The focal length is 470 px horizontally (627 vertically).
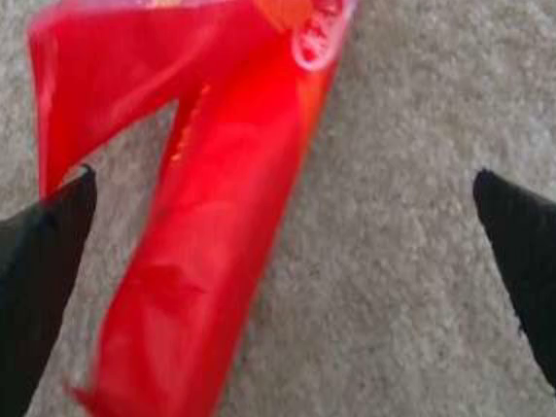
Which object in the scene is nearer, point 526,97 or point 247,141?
point 247,141

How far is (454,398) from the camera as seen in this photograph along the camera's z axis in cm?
15.0

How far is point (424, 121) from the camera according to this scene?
18.0 cm

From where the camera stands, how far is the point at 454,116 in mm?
182

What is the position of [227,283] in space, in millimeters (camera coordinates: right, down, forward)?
(-14, 15, 127)

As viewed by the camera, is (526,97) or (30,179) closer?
(30,179)

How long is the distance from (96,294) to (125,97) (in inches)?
2.16

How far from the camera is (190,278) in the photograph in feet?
0.40

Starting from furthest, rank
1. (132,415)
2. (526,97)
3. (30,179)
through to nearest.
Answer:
(526,97) → (30,179) → (132,415)

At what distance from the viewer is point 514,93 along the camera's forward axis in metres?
0.19

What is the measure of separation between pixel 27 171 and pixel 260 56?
91 mm

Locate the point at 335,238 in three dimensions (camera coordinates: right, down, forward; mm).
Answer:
(20, 8, 163)

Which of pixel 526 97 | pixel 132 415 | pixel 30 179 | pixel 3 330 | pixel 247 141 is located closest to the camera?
pixel 3 330

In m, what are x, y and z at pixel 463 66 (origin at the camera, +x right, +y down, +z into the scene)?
(0.074, -0.043, 0.190)

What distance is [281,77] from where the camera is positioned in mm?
143

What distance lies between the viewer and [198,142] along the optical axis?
0.14 meters

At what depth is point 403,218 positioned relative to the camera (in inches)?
6.60

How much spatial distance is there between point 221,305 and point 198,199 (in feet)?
0.07

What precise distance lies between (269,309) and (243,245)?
0.03m

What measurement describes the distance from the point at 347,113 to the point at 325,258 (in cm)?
4.5

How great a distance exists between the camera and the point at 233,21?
0.14 m

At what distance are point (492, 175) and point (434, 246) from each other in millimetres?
46

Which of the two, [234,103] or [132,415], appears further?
[234,103]
